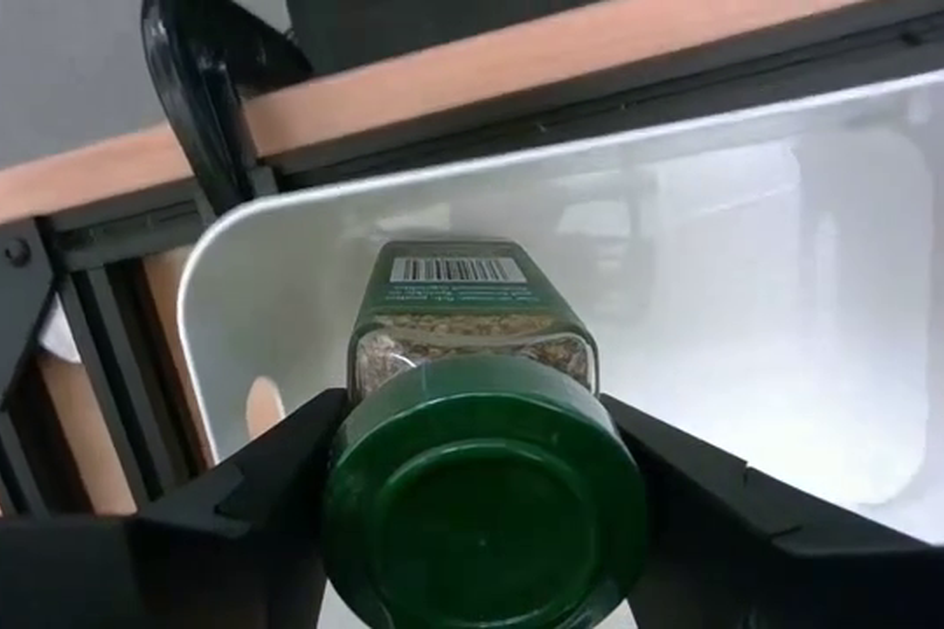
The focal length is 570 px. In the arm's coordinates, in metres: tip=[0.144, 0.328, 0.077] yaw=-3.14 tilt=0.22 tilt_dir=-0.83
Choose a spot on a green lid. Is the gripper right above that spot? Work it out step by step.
Green lid: at (485, 498)
Going straight down, the gripper lands at: (450, 418)
Error right in the picture ≈ 0.007 m
Error up in the picture ≈ 0.004 m
Picture right, in the arm's axes = (cos(yaw), sin(yaw)) = (cos(-3.14), sin(-3.14)) = (-1.000, -0.002)
Picture up, in the arm's axes = (-sin(yaw), cos(yaw)) = (0.002, -1.000)
Move = error right · picture right + error up · picture up = 0.007 · (-1.000, -0.002) + 0.004 · (0.002, -1.000) = (-0.007, -0.004) m
Goal = tip + move = (0.144, 0.328) + (-0.007, -0.004) = (0.137, 0.324) m
Length of the move = √((-0.007)² + (-0.004)²) = 0.008 m
Lined up (within 0.02 m)? 0.008 < 0.02, so yes
